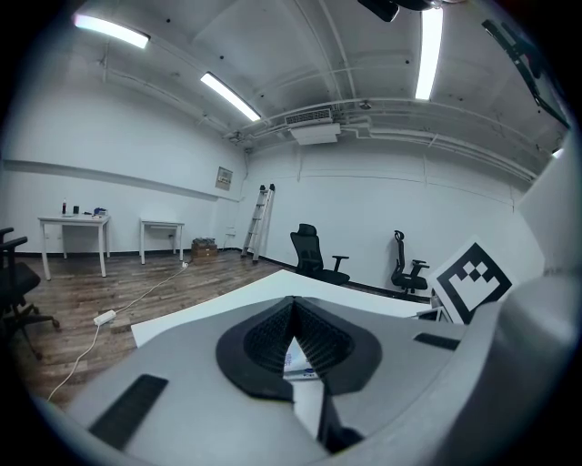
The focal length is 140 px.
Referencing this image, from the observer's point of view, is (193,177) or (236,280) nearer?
(236,280)

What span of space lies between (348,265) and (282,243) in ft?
4.806

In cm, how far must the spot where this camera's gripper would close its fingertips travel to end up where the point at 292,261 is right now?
287.8

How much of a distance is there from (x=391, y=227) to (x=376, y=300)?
2180mm

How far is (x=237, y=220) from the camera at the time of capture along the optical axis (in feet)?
12.158

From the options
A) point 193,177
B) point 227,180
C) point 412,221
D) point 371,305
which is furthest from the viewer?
point 227,180

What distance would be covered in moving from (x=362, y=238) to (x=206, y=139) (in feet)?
12.766

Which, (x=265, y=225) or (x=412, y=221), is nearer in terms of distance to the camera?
(x=412, y=221)

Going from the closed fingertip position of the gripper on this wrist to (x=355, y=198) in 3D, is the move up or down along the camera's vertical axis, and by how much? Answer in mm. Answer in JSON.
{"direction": "up", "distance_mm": 672}

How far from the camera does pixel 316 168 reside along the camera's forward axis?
273.6 cm

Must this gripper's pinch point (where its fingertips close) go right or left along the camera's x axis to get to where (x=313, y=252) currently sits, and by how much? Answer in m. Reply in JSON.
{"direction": "right", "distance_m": 0.307}

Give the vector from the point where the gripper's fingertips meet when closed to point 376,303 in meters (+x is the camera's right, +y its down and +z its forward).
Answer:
(0.302, 0.204, 0.305)

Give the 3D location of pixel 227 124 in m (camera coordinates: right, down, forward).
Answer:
(-1.418, -2.436, 2.459)

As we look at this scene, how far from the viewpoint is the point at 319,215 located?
267.3 centimetres

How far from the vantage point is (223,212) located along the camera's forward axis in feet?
11.035

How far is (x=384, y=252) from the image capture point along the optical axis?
2.111m

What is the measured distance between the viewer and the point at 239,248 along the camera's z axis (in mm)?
3717

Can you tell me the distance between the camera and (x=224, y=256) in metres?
3.051

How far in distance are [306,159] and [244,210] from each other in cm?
207.8

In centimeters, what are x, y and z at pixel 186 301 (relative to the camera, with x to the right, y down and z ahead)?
(-109.5, 73.4, 115.3)

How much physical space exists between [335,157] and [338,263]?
7.030ft

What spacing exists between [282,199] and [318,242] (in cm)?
151.1

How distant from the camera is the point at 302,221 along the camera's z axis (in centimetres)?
284.5

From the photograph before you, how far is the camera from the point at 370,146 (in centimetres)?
220.5

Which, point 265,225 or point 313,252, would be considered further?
point 265,225

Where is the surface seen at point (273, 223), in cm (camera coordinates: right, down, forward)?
(-41.0, -20.6, 317.3)

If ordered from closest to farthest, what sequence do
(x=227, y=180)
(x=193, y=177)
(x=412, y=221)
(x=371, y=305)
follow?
(x=371, y=305), (x=412, y=221), (x=193, y=177), (x=227, y=180)
